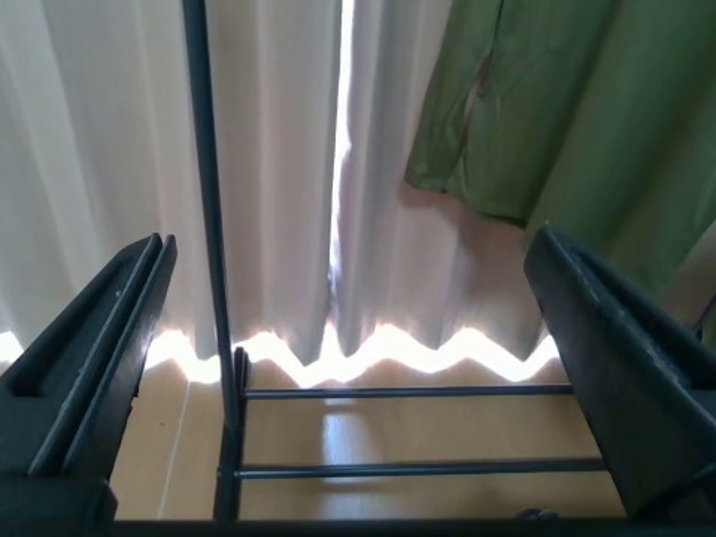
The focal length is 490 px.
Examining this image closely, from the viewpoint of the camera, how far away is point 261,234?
0.890m

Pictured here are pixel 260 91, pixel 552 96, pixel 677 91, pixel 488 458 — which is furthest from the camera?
pixel 488 458

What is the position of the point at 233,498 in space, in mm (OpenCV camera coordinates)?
(-199, 365, 760)

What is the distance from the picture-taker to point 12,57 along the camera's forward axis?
653 mm

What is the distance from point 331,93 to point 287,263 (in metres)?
0.326

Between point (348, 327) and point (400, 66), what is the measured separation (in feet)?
1.607

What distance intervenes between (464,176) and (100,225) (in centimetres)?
58.8

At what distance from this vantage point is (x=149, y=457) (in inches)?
32.47

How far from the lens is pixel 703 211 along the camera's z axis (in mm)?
537

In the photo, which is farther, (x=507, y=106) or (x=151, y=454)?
(x=151, y=454)

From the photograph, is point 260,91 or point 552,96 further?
point 260,91

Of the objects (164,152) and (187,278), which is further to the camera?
(187,278)

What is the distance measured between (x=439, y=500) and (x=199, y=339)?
1.747 ft

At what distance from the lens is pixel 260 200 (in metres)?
0.849

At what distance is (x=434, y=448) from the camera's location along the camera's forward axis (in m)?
0.884

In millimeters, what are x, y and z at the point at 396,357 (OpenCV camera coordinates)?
(75, 184, 1040)

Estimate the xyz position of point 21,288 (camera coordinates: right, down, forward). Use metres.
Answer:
(-0.643, 0.038, 0.877)

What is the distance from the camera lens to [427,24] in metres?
0.685

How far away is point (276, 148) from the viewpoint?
0.776 meters

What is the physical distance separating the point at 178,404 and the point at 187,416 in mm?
35

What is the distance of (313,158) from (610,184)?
0.399 metres

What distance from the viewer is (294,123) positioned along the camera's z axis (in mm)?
732

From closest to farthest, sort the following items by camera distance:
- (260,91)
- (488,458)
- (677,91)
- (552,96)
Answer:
(677,91) < (552,96) < (260,91) < (488,458)
